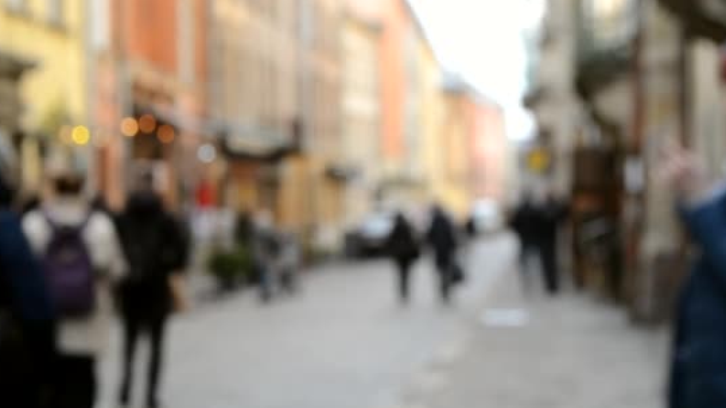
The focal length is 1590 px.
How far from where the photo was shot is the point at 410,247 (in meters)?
23.8

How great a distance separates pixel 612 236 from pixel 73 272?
48.1ft

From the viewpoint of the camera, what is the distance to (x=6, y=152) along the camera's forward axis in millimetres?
4366

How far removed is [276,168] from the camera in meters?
46.6

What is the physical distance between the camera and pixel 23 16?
25.0 m

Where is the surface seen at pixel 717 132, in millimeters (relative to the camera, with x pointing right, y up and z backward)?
(4499, 907, -20159)

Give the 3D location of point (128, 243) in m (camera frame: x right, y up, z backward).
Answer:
(-1.52, -0.25, -10.32)

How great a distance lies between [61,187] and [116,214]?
236cm

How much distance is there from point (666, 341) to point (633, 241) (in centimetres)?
344

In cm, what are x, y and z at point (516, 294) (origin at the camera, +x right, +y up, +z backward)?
(254, -149, -2626)

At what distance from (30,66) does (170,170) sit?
416 inches

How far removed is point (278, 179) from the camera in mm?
46945

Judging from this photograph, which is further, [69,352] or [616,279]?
[616,279]

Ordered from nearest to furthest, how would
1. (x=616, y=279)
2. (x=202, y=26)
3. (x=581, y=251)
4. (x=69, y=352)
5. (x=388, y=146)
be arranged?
(x=69, y=352) → (x=616, y=279) → (x=581, y=251) → (x=202, y=26) → (x=388, y=146)

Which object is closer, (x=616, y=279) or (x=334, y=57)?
(x=616, y=279)

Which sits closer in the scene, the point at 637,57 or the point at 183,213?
the point at 637,57

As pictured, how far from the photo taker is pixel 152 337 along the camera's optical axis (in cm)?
1034

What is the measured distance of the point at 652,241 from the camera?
17.5m

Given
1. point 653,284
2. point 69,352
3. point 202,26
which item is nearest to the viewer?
point 69,352

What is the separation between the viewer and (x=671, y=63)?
1802 centimetres

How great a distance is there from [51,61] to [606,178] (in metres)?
9.24

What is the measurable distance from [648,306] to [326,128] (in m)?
39.9

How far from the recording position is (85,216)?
868 cm
